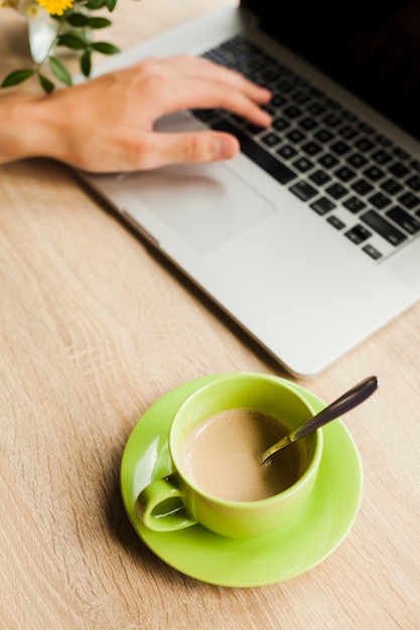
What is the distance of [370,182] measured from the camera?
0.87 metres

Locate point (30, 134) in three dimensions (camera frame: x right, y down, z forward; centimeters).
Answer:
(-22, -22, 87)

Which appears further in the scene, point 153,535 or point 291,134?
point 291,134

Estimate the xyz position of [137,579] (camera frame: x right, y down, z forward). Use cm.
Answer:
(-6, 22, 60)

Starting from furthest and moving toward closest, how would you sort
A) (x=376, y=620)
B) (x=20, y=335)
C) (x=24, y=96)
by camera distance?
(x=24, y=96)
(x=20, y=335)
(x=376, y=620)

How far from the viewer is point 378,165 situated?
893 millimetres

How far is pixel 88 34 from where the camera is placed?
3.29 ft

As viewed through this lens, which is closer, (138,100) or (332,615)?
(332,615)

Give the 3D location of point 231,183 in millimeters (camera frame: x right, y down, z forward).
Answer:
(26, -164, 880)

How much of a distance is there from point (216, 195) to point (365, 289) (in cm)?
22

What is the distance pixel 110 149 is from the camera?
861mm

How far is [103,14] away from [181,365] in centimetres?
65

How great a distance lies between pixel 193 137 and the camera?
85 cm

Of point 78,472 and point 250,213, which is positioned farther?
point 250,213

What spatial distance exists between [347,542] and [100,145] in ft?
1.76

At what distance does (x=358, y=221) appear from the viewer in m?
0.83

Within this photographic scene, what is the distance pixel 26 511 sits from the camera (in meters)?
0.64

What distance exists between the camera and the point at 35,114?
88 centimetres

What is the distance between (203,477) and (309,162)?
0.48 m

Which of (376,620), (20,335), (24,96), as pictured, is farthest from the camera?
(24,96)

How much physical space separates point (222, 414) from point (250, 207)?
12.7 inches

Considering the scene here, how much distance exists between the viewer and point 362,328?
0.74m

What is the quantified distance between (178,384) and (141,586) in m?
0.20
